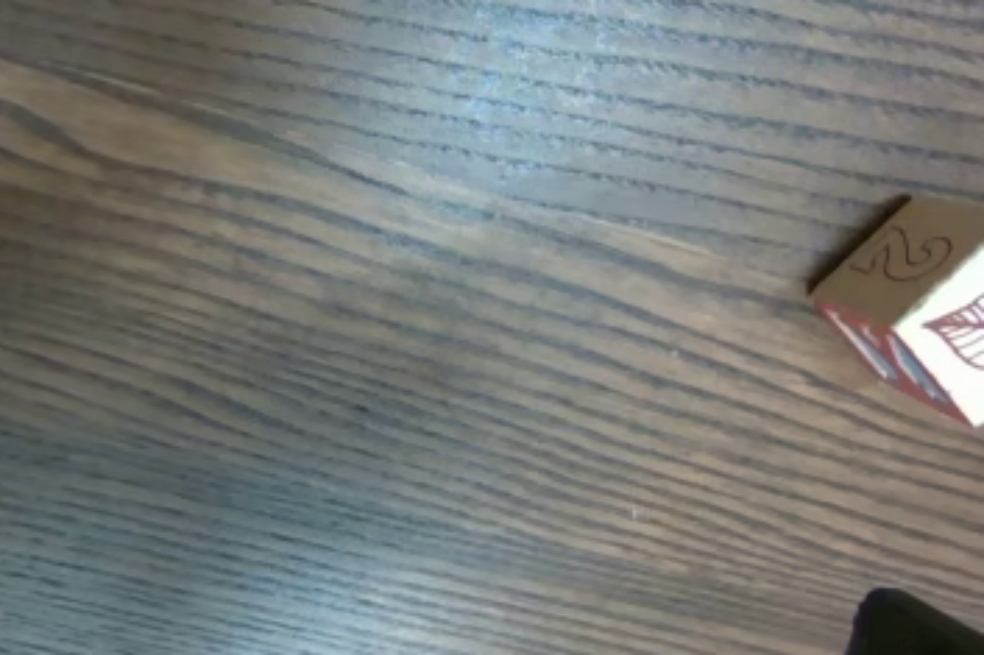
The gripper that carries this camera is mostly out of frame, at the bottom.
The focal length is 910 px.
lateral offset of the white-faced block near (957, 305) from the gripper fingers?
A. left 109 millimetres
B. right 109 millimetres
B.
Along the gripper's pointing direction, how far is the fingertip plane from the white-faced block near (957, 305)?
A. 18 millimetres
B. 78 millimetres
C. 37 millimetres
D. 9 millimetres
B.
